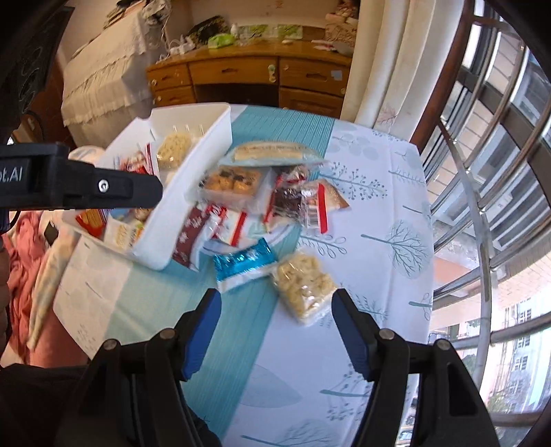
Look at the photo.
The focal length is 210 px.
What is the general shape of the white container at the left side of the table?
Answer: Rectangular, with an open top
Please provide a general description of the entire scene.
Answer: The photograph looks down on a table covered with a pale cloth, where several packaged items lie loosely beside a white container holding more packets. Black gripper parts are visible at the left and bottom edges. A wooden chest of drawers stands in the background, with a light curtain and a metal-framed structure to the right.
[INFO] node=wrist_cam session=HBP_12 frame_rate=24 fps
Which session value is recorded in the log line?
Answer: HBP_12
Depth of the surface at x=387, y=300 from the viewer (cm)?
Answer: approximately 25.1 cm
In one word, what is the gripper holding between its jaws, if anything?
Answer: Nothing
